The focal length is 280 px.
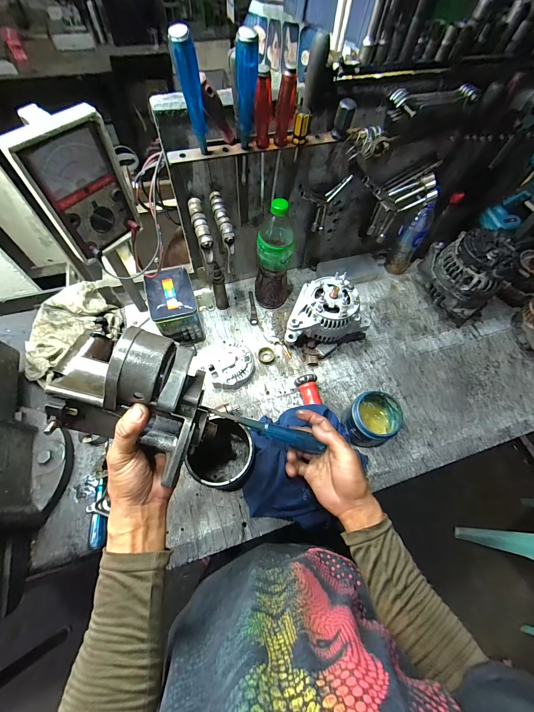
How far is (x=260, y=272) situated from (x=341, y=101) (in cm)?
32.3

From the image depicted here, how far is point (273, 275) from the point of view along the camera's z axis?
2.132ft

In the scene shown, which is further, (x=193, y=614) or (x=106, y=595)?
(x=193, y=614)

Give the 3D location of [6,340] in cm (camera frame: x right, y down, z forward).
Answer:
(-64.2, -3.9, 69.8)

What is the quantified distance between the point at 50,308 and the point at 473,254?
3.240 feet

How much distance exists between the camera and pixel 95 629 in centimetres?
27.8

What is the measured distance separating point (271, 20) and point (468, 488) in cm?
238.9

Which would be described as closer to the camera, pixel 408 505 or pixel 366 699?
pixel 366 699

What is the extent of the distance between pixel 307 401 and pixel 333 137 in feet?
1.571

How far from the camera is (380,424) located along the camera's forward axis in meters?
0.580

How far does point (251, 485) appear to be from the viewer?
0.506m

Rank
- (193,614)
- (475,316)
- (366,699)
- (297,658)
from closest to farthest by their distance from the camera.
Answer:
1. (366,699)
2. (297,658)
3. (193,614)
4. (475,316)

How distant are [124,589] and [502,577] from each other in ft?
6.079

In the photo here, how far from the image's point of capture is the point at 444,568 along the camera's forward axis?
1.666 meters

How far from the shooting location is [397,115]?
1.588 feet

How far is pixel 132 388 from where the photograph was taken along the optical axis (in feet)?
0.911

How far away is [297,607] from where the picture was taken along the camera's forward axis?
0.307 meters

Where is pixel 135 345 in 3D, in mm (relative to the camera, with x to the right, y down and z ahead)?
(-129, -10, 276)

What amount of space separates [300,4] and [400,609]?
3.621 ft

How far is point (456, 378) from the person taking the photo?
2.221ft

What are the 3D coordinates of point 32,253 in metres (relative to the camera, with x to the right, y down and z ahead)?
(-0.856, -0.374, 1.036)

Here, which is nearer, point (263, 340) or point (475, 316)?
point (263, 340)

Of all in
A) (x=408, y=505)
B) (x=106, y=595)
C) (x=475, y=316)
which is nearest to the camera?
(x=106, y=595)
